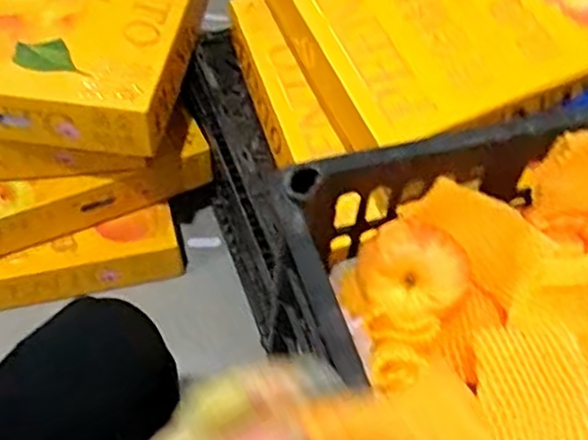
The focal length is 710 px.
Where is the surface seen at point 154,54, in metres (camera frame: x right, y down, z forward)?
(-0.164, -0.193, 0.820)

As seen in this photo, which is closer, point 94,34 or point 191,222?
point 94,34

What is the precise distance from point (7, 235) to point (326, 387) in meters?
0.770

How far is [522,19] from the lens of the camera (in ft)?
2.242

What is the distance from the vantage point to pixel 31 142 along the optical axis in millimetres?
852

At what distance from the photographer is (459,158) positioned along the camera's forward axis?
0.523m

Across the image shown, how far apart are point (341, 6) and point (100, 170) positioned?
0.394m

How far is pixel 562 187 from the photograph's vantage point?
1.832ft

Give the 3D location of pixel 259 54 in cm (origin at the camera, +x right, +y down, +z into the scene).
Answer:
(-4.4, -20.2, 86.9)

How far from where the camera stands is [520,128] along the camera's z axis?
51.6 cm

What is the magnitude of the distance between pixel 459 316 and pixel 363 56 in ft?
0.951

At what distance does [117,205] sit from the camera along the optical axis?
967mm

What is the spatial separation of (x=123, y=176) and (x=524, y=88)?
1.732 ft

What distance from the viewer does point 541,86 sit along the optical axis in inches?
25.75

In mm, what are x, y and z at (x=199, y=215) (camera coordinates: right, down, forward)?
(-150, -8, 1107)

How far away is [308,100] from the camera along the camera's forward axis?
83.7cm

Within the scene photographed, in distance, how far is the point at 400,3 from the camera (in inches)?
28.72

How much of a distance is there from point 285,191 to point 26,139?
0.498 metres

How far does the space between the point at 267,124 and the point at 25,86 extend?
28.3 centimetres
